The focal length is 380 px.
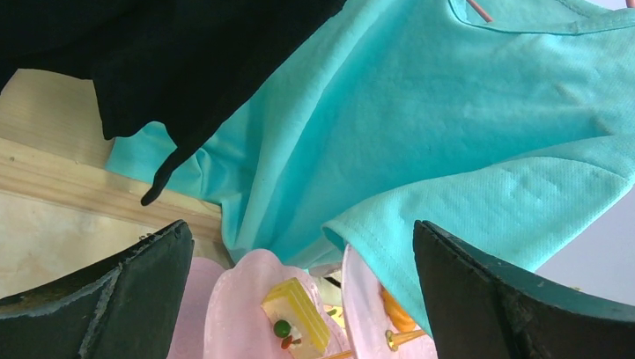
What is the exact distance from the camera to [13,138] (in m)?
0.322

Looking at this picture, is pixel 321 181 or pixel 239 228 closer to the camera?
pixel 321 181

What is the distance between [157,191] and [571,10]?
332mm

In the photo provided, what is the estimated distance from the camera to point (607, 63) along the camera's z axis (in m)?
0.241

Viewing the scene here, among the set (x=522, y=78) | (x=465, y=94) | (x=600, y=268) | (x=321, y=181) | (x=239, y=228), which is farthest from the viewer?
(x=600, y=268)

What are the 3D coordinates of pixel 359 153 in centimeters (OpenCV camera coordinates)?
(3.8, -2.4, 34.8)

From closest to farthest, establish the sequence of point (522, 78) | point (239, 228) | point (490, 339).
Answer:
1. point (490, 339)
2. point (522, 78)
3. point (239, 228)

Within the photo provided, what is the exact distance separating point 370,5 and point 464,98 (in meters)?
0.137

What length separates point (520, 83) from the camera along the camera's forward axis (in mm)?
263

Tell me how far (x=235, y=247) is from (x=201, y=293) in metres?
0.058

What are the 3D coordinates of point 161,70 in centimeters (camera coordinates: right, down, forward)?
(-11.7, -8.2, 28.0)

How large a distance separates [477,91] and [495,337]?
0.232 meters

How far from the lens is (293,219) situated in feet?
1.331

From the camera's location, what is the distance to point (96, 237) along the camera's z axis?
1.125 ft

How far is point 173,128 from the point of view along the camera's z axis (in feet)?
1.077

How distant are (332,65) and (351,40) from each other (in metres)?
0.030

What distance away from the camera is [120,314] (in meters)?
0.088

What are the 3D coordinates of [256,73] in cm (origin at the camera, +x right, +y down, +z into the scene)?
(-3.8, -6.5, 23.3)

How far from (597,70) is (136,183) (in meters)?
0.362

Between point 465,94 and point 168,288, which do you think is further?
point 465,94

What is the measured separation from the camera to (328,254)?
365 millimetres

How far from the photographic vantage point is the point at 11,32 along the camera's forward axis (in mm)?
254
